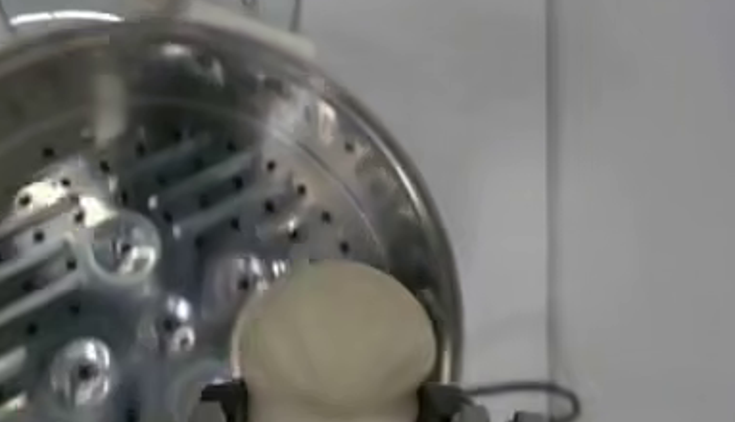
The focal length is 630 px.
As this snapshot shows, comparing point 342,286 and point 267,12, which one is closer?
point 342,286

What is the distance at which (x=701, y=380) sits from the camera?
431 mm

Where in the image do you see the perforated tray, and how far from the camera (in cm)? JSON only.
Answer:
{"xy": [47, 351], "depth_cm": 32.3}

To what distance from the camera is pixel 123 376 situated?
0.330m

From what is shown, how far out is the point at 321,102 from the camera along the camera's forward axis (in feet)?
1.146

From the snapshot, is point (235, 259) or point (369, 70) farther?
point (369, 70)

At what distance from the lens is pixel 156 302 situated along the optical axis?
0.347 m

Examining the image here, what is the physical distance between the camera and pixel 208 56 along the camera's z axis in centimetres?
34.4

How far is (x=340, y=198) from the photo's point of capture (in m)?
0.380

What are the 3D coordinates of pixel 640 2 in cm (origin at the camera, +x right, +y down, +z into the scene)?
(23.9, -18.4, 59.6)

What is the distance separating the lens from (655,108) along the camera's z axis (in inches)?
21.33

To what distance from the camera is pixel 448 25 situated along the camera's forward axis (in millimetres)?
682

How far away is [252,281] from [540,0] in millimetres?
530

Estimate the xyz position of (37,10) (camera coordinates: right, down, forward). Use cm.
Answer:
(-29.8, -18.1, 54.5)

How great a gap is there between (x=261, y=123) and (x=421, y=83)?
11.77 inches

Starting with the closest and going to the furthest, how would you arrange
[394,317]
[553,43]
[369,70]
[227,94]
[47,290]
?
1. [394,317]
2. [47,290]
3. [227,94]
4. [369,70]
5. [553,43]

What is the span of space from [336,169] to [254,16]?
0.296 metres

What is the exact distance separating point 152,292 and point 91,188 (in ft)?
0.243
